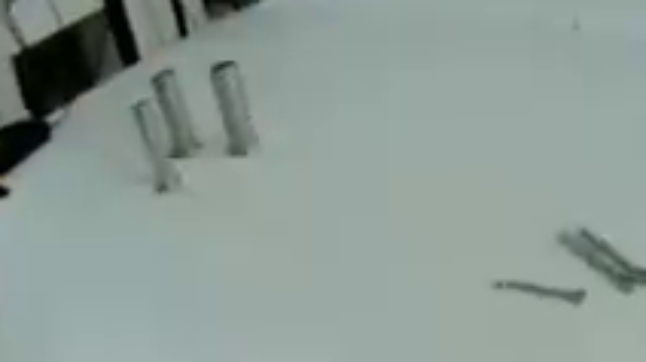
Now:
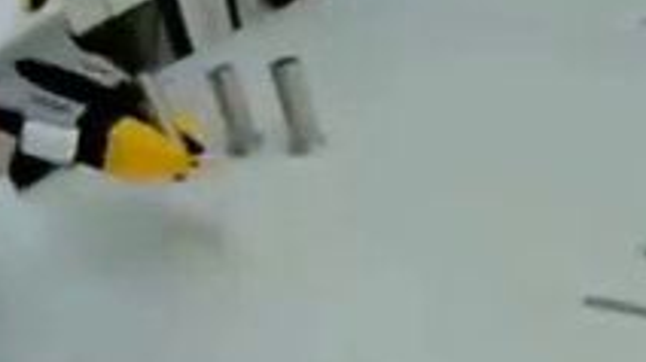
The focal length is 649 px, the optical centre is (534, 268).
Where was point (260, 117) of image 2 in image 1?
[200, 120]
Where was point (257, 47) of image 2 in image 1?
[199, 53]
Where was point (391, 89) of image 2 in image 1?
[330, 96]
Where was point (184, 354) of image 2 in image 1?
[129, 348]
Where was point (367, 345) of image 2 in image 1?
[302, 335]
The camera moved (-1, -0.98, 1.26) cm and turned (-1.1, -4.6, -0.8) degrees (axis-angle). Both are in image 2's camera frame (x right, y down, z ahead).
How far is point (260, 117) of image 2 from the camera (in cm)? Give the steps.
In image 1: (200, 120)
Lens distortion: too large to triangulate
Depth by eye ≈ 46.9 cm
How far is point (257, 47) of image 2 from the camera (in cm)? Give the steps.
In image 1: (199, 53)
Lens distortion: too large to triangulate
Depth by eye ≈ 62.6 cm
